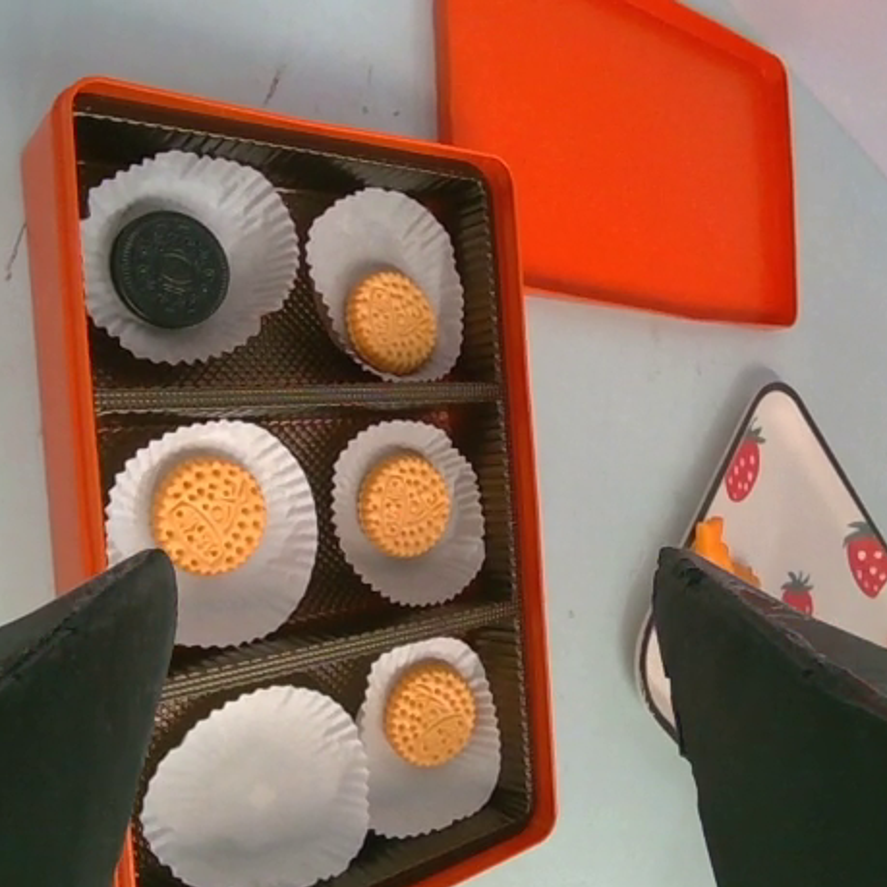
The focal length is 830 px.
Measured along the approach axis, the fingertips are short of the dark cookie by 188 millimeters.
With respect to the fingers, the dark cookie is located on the left.
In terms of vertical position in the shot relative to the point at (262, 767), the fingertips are further up.
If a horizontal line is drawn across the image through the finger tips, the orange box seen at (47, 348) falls above it.
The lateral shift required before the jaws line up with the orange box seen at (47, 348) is 131 millimeters to the left.
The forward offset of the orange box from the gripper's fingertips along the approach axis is 138 millimeters.
